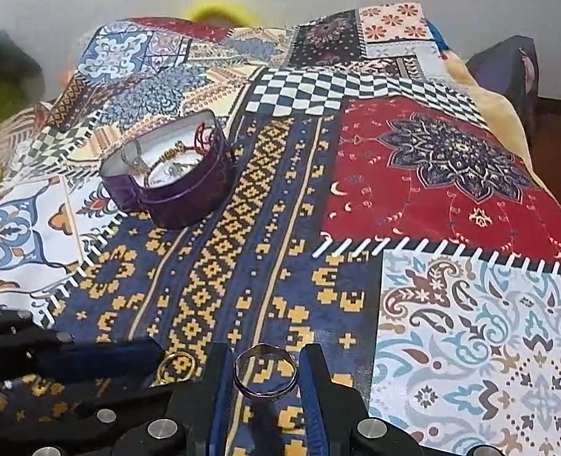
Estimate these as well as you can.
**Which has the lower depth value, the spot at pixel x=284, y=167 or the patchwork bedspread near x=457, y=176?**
The patchwork bedspread near x=457, y=176.

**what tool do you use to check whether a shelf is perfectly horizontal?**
a spirit level

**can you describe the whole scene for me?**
a colorful patchwork-print cloth is spread out over what looks like a bed, with floral, checkered and geometric patches. a purple open container holding some jewelry sits on it toward the left, and a couple of ring-shaped pieces are near the bottom. dark gripper parts reach in from the lower edge.

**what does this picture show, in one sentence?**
a robot gripper is over a colorful patchwork-patterned cloth with a purple container of jewelry and a couple of loose round bands on it.

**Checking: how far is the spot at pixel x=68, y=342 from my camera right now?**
14.3 centimetres.

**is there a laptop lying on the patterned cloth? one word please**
no

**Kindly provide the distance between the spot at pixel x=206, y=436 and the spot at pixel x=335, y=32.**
73.1 centimetres.

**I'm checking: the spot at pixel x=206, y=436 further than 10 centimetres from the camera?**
No.

